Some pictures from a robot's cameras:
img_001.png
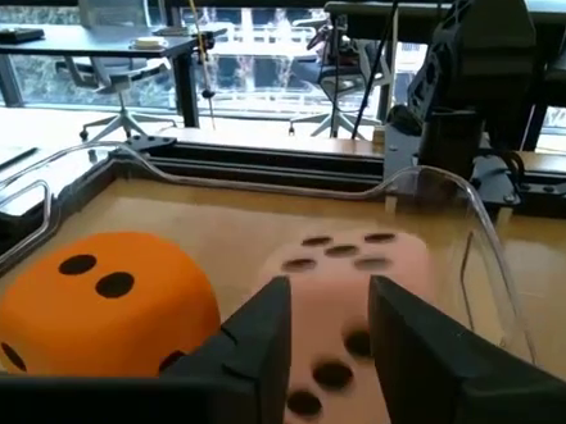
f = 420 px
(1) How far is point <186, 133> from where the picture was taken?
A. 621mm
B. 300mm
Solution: A
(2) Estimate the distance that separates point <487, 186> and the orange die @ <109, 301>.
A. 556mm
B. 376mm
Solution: B
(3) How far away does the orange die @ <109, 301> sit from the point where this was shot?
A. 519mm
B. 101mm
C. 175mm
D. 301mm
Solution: C
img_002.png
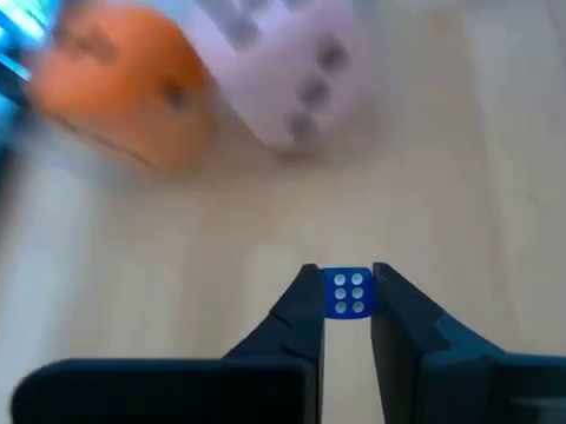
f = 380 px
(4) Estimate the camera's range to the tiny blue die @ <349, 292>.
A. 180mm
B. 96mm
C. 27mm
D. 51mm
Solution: B
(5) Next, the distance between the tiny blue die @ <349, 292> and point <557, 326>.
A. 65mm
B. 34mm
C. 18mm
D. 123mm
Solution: D
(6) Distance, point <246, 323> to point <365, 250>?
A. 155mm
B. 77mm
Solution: B
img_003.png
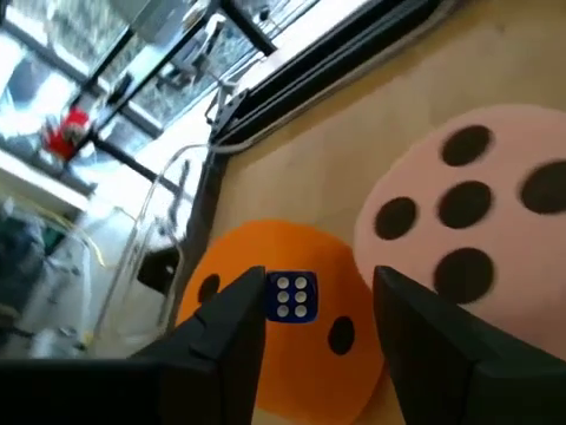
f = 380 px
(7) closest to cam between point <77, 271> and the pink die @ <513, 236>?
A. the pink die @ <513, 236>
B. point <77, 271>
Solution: A
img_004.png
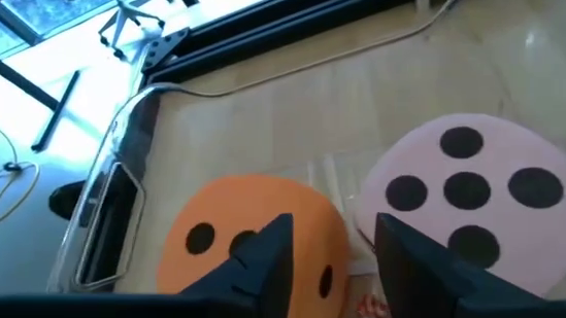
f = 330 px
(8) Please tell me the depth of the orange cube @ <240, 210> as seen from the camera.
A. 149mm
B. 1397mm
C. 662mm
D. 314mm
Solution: A
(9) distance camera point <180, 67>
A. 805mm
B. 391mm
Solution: B
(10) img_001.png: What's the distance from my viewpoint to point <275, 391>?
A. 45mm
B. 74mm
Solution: B
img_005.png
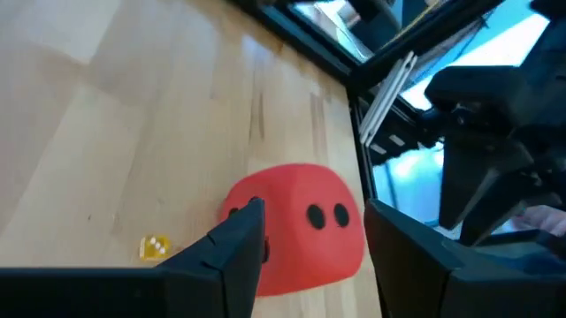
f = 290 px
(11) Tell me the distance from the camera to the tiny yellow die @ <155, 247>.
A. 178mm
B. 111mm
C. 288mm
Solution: A
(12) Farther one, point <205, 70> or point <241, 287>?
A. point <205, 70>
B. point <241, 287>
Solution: A
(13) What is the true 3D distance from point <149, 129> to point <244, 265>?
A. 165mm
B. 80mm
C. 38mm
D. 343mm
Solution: A
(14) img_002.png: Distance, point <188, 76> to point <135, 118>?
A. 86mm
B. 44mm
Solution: B
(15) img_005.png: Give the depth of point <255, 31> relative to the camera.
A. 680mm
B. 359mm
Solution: B
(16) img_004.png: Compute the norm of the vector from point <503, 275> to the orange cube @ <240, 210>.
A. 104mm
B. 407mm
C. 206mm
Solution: A
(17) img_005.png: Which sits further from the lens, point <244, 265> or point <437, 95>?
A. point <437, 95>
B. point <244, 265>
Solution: A
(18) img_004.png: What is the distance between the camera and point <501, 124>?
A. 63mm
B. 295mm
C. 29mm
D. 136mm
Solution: D
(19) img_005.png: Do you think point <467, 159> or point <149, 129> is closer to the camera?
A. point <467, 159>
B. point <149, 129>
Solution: B
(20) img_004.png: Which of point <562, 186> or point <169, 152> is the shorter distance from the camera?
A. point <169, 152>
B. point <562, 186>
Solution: B
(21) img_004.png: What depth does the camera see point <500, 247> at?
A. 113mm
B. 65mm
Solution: A
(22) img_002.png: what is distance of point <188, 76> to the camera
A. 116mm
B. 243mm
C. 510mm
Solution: B
